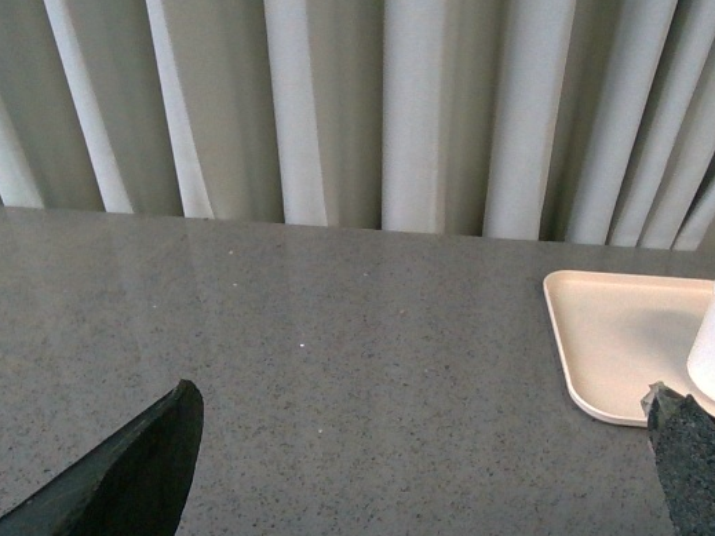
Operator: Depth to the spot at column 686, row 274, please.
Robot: Close to 0.603 m.
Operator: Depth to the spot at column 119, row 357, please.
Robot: Close to 0.484 m.
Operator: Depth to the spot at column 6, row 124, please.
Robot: Close to 0.703 m.
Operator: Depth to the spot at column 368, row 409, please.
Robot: Close to 0.424 m.
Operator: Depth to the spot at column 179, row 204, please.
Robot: Close to 0.762 m.
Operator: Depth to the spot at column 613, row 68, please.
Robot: Close to 0.576 m.
